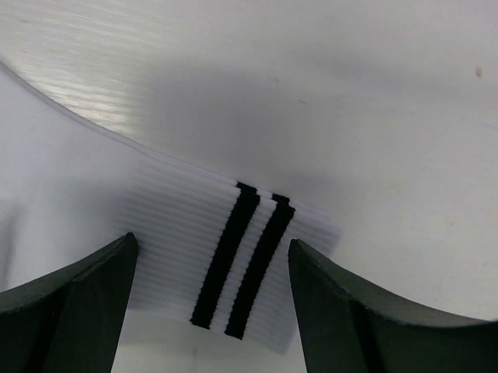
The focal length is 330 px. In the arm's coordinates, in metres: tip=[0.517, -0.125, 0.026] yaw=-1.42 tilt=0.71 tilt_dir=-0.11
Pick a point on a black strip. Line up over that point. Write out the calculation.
Black strip: at (248, 201)
Where the gripper would land: (209, 240)
Offset right in the image ≈ 0.018 m
Offset up in the image ≈ 0.019 m
Image right, in the arm's axes = (cos(yaw), sin(yaw)) = (cos(-1.42), sin(-1.42)) = (0.150, -0.989)
Image up, in the arm's axes = (-sin(yaw), cos(yaw)) = (0.989, 0.150)
Move = offset right * image right + offset up * image up = 0.018 * (0.150, -0.989) + 0.019 * (0.989, 0.150) = (0.021, -0.015) m
Goal = tip + move = (0.517, -0.125) + (0.021, -0.015) = (0.538, -0.140) m
Distance to move = sqrt(0.021^2 + (-0.015)^2) = 0.026 m
Already lined up (within 0.02 m)? 0.026 >= 0.02, so no
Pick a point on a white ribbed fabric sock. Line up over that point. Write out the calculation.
White ribbed fabric sock: at (52, 186)
Where the gripper would land: (209, 240)
Offset right in the image ≈ -0.068 m
Offset up in the image ≈ 0.026 m
Image right, in the arm's axes = (cos(yaw), sin(yaw)) = (cos(-1.42), sin(-1.42)) = (0.150, -0.989)
Image up, in the arm's axes = (-sin(yaw), cos(yaw)) = (0.989, 0.150)
Move = offset right * image right + offset up * image up = -0.068 * (0.150, -0.989) + 0.026 * (0.989, 0.150) = (0.016, 0.071) m
Goal = tip + move = (0.517, -0.125) + (0.016, 0.071) = (0.533, -0.054) m
Distance to move = sqrt(0.016^2 + 0.071^2) = 0.073 m
Already lined up (within 0.02 m)? 0.073 >= 0.02, so no
